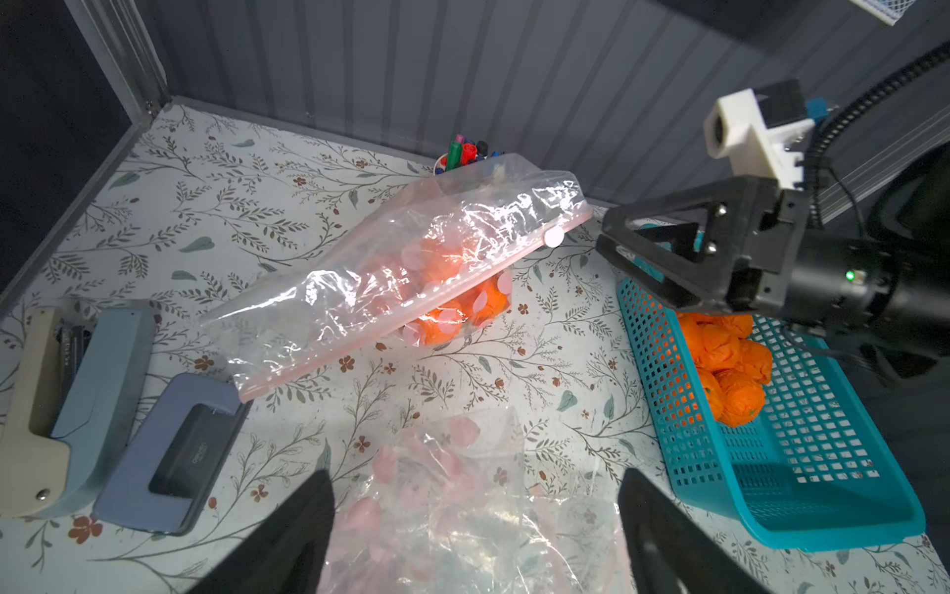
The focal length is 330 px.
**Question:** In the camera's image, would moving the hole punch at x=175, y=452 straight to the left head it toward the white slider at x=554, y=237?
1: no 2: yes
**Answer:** 1

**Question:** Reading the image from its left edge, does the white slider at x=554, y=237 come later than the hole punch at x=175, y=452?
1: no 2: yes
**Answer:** 2

